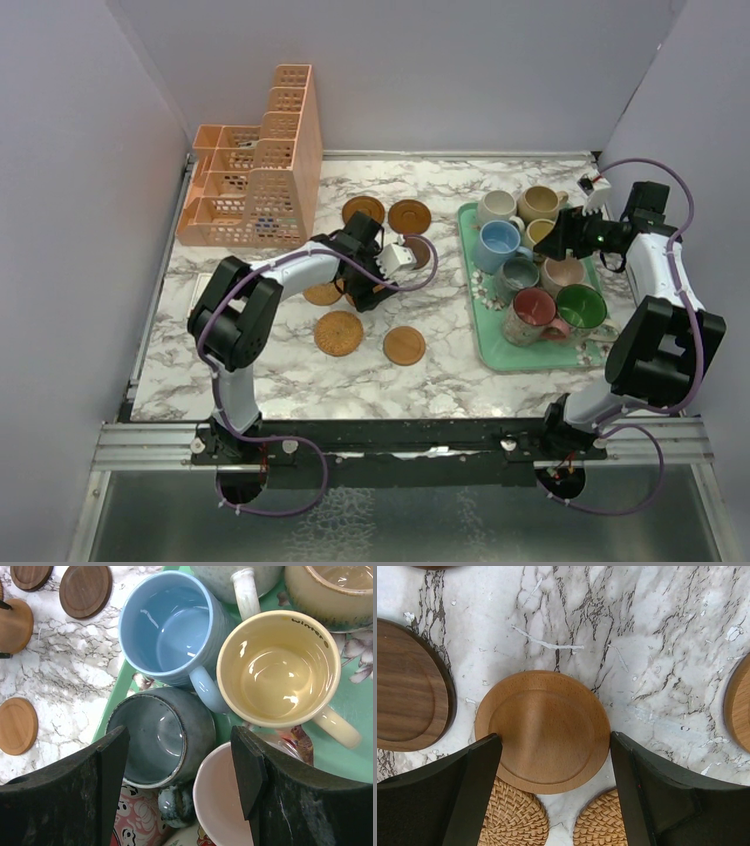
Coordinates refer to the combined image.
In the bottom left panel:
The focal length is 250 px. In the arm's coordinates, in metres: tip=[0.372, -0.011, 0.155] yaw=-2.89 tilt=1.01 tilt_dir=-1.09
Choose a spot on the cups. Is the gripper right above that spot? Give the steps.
Cups: at (167, 628)
Going straight down, the gripper lands at: (226, 725)
Offset right in the image ~ -0.063 m
Offset up in the image ~ 0.113 m
Image right, in the arm's axes = (cos(yaw), sin(yaw)) = (cos(-2.89), sin(-2.89)) = (-0.969, -0.249)
Image up, in the arm's axes = (-sin(yaw), cos(yaw)) = (0.249, -0.969)
Move = offset right * image right + offset up * image up = -0.063 * (-0.969, -0.249) + 0.113 * (0.249, -0.969) = (0.089, -0.094) m
New position = tip + move = (0.372, -0.011) + (0.089, -0.094) = (0.461, -0.105) m
Length of the move = sqrt(0.089**2 + (-0.094)**2) = 0.129 m
Lined up (within 0.02 m)? 0.129 >= 0.02, so no
